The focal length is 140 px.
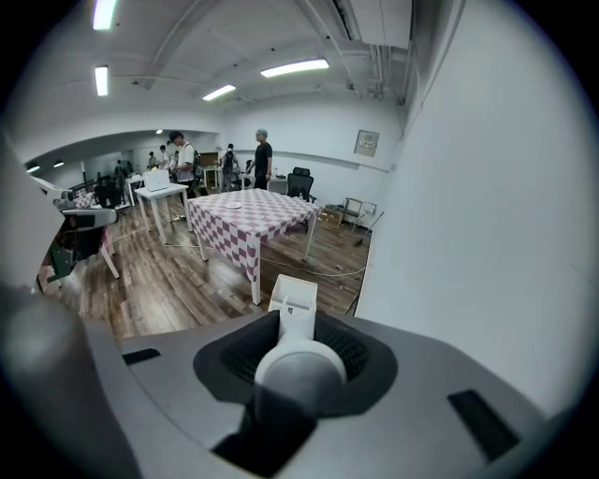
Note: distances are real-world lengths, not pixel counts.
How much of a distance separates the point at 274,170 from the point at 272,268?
9.005 ft

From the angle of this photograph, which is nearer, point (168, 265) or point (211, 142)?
point (168, 265)

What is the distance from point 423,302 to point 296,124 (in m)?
4.17

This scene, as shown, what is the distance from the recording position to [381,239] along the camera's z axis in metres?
1.56

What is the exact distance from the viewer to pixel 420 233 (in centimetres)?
55.3

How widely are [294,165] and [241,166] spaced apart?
2.09 meters

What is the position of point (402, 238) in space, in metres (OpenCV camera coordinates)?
(0.686, -0.038, 0.808)

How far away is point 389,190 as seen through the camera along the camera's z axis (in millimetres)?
2150

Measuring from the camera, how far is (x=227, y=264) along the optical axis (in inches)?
61.96

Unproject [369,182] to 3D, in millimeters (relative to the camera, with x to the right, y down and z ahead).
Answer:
(1574, -1358, 2817)

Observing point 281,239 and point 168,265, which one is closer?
point 168,265

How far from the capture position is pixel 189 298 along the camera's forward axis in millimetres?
1078

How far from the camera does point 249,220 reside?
935 mm

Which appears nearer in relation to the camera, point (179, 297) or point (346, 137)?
point (179, 297)

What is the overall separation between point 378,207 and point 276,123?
342.5 cm

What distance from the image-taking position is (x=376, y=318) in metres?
0.66

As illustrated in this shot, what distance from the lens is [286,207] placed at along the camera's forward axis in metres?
1.32
